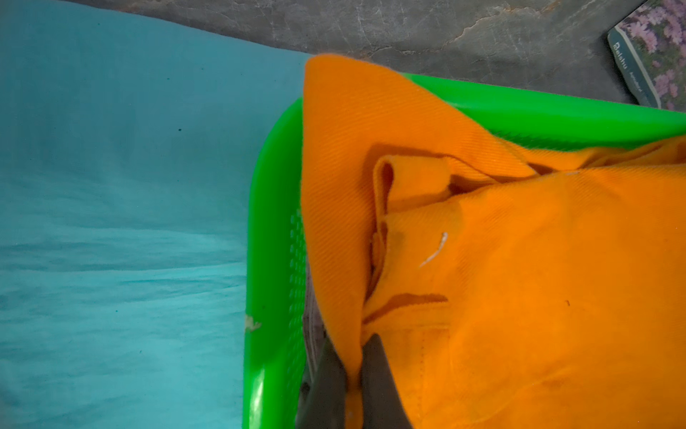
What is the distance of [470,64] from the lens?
23.5 centimetres

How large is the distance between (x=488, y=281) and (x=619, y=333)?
0.115 meters

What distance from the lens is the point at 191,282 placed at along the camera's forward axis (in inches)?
6.63

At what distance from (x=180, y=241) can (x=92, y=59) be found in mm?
134

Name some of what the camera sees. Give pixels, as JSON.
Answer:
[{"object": "basket", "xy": [270, 260]}]

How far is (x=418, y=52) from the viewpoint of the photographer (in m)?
0.226

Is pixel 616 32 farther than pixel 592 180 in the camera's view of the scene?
Yes

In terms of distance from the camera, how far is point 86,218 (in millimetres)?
159

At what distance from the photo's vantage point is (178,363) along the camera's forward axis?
6.50 inches

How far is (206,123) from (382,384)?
0.190 metres

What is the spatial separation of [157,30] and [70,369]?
0.226m

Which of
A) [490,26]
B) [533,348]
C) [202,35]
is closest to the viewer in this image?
[533,348]

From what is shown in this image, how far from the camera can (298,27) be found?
20.9 cm

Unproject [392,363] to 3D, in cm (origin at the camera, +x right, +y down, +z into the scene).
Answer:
(2.3, 6.6, 11.1)

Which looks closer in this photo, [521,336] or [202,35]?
[521,336]

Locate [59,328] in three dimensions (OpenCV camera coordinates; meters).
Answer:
(-0.183, 0.071, 0.154)

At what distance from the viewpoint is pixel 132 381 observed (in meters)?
0.160

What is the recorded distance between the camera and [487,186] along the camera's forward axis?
5.18 inches
